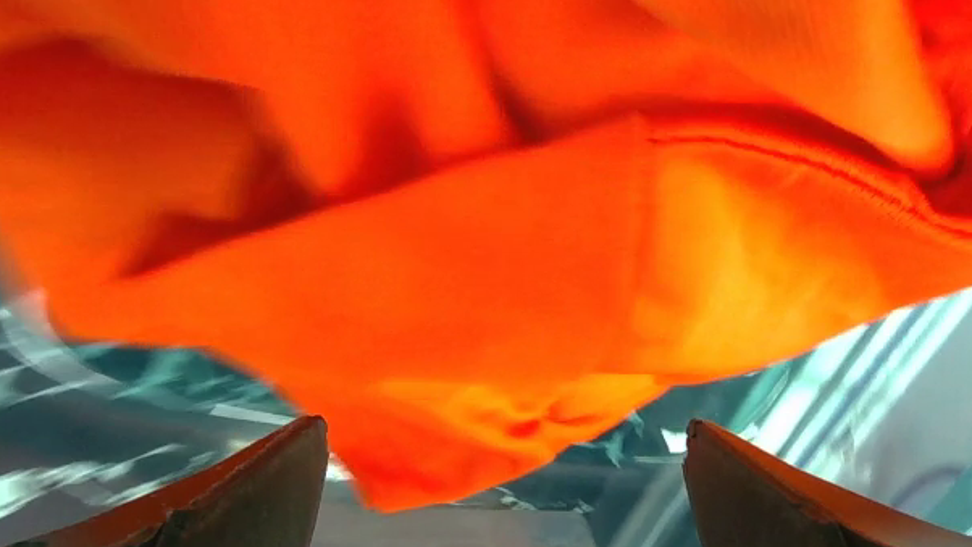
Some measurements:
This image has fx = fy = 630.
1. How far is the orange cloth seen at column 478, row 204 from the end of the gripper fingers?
0.054 m.
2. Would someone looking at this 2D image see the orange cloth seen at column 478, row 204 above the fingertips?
Yes.
